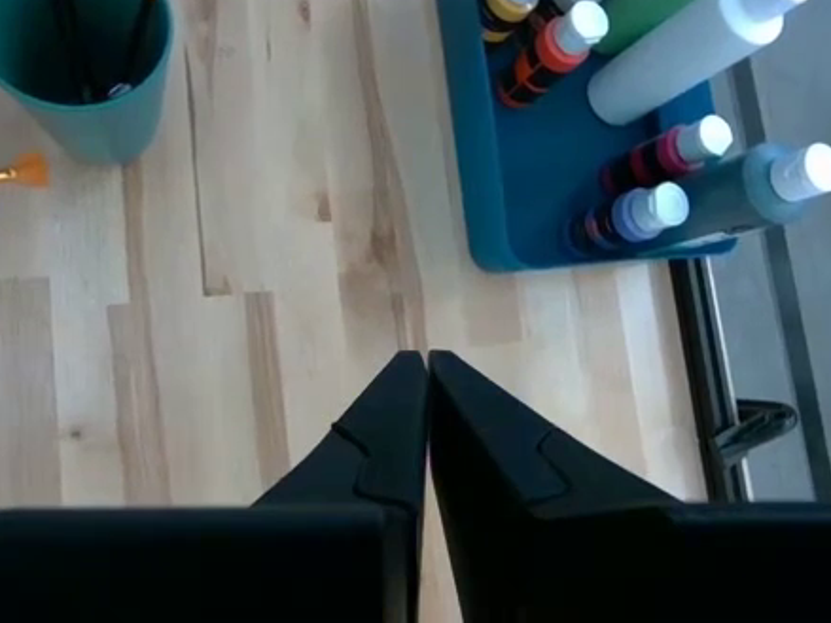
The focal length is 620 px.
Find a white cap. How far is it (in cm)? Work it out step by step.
Position in the image: (805, 175)
Endpoints: (799, 151), (812, 196)
Size in pixels = √((812 − 799)² + (196 − 151)²) = 47 px
Physical size ≈ 2.6 cm
Distance from the camera = focal length × physical size ÷ size in pixels = 620 × 2.6 ÷ 47 = 34.3 cm
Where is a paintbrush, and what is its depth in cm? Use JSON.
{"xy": [27, 171], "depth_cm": 36.7}
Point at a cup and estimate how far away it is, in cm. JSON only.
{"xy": [103, 131], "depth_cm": 30.8}
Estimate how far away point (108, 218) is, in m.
0.38
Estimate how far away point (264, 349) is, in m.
0.39
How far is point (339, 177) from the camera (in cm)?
42.5
